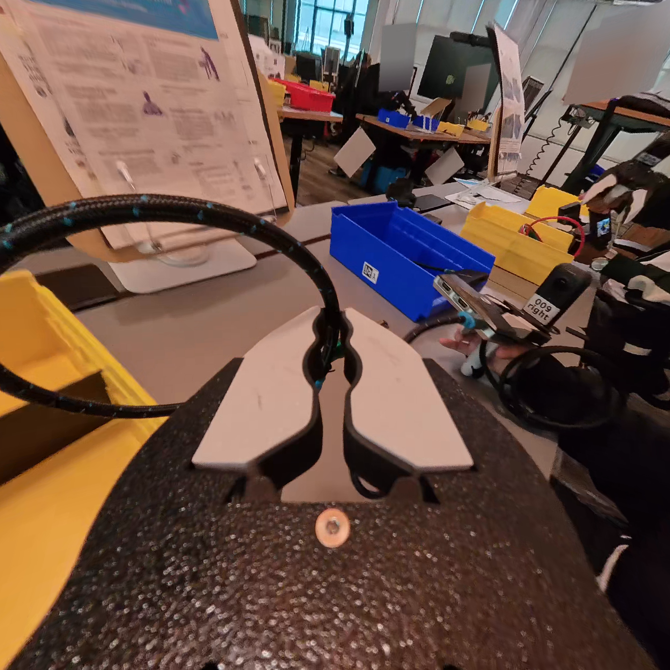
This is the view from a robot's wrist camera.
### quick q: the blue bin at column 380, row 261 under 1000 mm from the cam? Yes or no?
yes

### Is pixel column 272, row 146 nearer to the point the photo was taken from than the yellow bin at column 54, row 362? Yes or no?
no

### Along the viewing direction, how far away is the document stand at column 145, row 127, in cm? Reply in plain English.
The document stand at column 145, row 127 appears at a camera distance of 33.7 cm.

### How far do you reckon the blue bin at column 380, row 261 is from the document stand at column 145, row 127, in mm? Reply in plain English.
The blue bin at column 380, row 261 and the document stand at column 145, row 127 are 382 mm apart.

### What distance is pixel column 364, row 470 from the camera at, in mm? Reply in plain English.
Looking through the camera, pixel column 364, row 470 is about 74 mm away.

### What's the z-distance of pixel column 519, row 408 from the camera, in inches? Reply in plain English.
From where the picture was taken, pixel column 519, row 408 is about 15.5 in away.

